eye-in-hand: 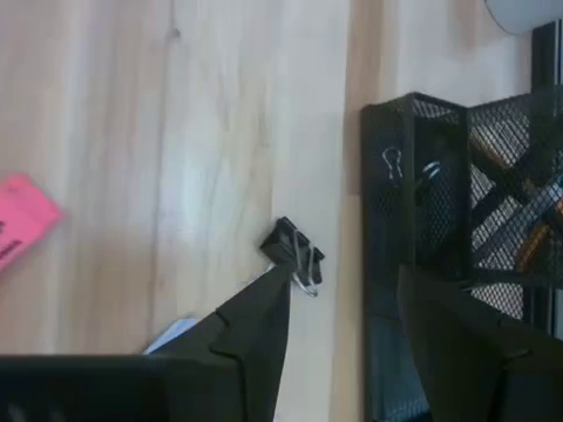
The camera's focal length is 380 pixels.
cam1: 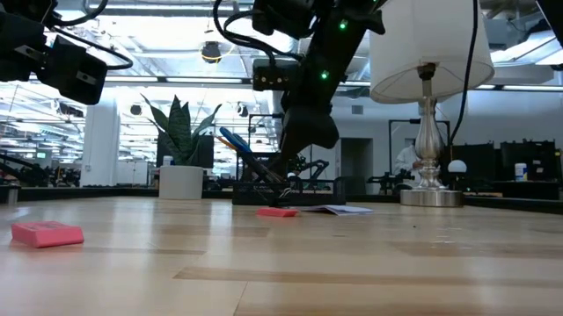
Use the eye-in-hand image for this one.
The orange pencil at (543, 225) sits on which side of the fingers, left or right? right
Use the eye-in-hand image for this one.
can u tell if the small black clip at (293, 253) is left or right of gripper left
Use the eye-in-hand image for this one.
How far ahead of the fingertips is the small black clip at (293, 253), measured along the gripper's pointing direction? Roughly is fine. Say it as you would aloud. seven centimetres
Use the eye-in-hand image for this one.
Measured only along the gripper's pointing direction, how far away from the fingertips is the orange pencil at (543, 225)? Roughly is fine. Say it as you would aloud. nine centimetres
